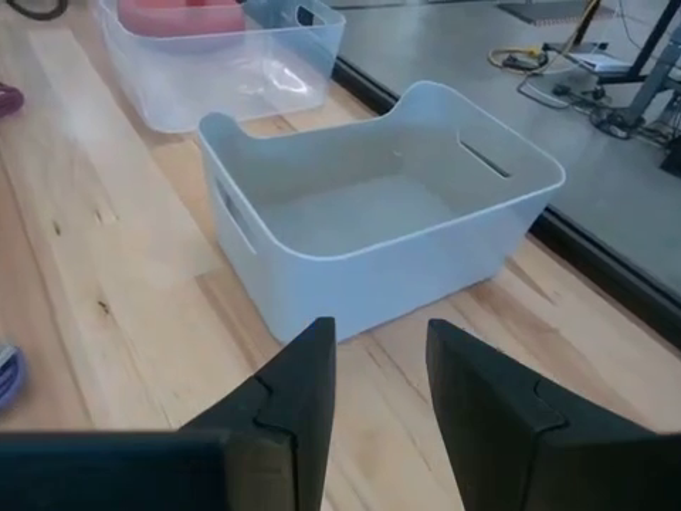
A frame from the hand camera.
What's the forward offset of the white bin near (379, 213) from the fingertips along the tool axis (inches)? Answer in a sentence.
The approach depth from the fingertips to the white bin near (379, 213) is about 9.7 in.
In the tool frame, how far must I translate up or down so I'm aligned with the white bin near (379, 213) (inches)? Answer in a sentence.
The gripper's vertical error to the white bin near (379, 213), expressed in its own frame, is 1.5 in down.
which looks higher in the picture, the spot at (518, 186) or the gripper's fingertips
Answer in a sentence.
The spot at (518, 186) is higher in the picture.
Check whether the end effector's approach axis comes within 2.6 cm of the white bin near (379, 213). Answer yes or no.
no
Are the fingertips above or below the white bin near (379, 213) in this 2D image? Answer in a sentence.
The fingertips appear below the white bin near (379, 213) in the 2D image.
